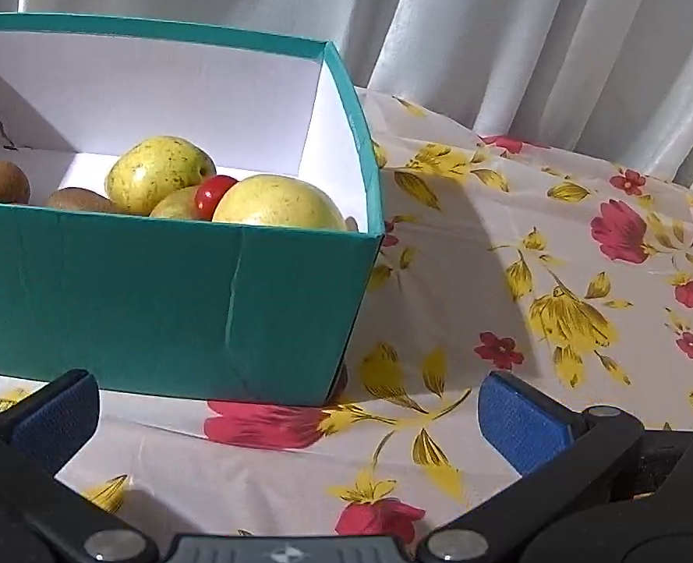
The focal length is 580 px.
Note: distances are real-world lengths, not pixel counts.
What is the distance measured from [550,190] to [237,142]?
26.9cm

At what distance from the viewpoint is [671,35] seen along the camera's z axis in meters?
0.519

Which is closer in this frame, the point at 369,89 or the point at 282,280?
the point at 282,280

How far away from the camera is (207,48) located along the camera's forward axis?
34.8 cm

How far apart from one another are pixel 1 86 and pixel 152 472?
29.1 cm

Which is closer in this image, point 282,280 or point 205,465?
point 282,280

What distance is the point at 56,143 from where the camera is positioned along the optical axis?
379mm

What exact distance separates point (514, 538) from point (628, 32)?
59.8 centimetres

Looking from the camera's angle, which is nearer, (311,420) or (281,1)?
(311,420)

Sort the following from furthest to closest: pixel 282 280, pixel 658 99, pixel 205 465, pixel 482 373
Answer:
pixel 658 99 > pixel 482 373 > pixel 205 465 > pixel 282 280

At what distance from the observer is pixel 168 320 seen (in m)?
0.228

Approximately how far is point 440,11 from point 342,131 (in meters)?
0.243

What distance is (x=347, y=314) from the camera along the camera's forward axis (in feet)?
0.787

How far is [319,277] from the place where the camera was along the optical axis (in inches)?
8.78

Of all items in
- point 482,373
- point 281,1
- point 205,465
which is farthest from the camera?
point 281,1

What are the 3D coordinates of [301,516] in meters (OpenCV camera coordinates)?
(-0.018, 0.103, 0.240)

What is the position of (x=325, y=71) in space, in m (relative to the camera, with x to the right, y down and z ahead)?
(-0.012, -0.136, 0.361)

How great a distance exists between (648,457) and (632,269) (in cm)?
40.9

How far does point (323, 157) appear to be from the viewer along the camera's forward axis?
0.361 metres

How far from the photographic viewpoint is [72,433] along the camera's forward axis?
105 millimetres

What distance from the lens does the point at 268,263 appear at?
214 millimetres

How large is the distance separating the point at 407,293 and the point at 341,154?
0.321 ft

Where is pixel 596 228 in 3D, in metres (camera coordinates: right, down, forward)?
(0.219, -0.042, 0.474)
